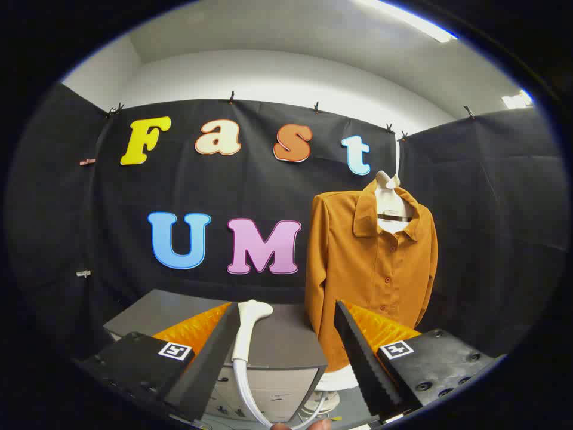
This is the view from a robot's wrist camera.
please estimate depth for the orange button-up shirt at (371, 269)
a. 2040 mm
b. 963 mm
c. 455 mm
c
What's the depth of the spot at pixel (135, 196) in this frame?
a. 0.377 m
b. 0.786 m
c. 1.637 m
b
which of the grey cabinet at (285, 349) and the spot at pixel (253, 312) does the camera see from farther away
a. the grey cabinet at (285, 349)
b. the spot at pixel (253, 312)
b
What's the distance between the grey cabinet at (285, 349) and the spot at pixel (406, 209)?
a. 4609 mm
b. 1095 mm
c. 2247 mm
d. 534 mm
d
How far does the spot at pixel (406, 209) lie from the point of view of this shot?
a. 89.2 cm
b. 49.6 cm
b
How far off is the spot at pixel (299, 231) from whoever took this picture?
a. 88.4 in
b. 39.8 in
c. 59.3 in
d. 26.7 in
b
